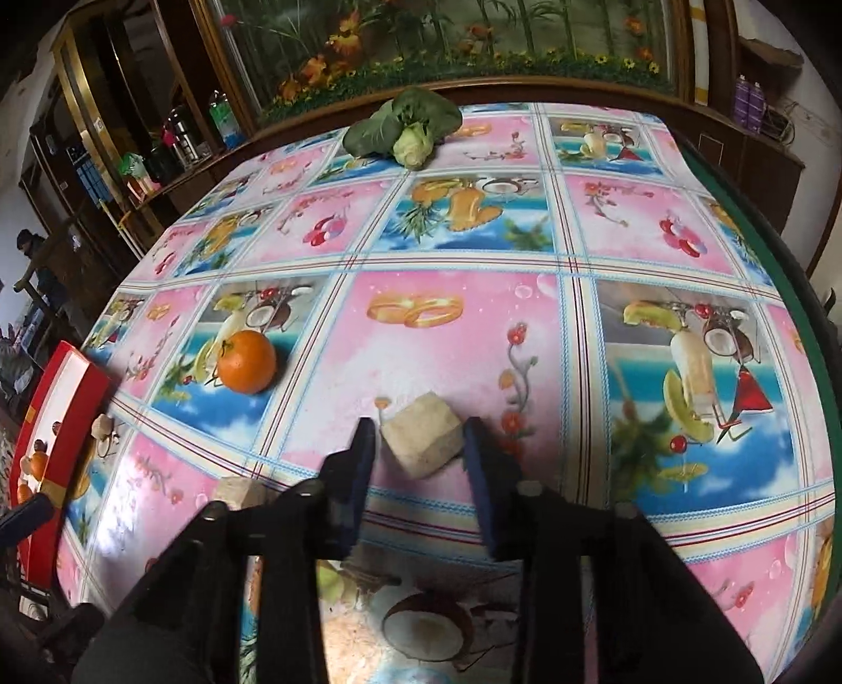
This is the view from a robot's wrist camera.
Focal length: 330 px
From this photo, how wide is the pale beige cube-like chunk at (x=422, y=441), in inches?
1 in
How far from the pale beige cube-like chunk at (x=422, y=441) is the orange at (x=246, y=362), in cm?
10 cm
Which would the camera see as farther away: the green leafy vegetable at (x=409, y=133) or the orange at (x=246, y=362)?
the green leafy vegetable
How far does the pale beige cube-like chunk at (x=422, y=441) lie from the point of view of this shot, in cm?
11 cm
